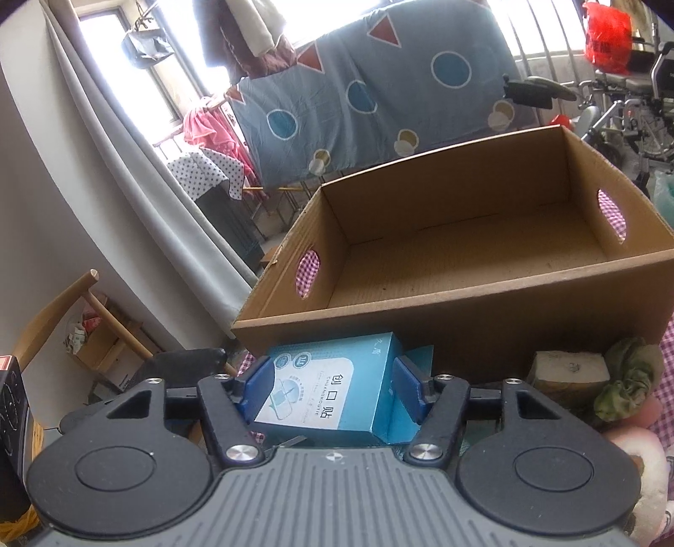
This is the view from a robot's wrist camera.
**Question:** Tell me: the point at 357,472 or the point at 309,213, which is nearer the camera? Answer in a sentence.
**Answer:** The point at 357,472 is the nearer one.

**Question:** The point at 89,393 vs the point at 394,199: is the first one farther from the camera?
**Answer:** Yes

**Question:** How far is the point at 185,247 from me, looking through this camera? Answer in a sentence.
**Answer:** I'd estimate 1096 millimeters.

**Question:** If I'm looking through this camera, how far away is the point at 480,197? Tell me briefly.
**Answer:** 379 millimeters or so.

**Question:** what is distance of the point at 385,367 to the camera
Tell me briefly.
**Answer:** Close to 173 millimeters.

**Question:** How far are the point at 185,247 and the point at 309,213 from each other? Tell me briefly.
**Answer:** About 876 millimeters.

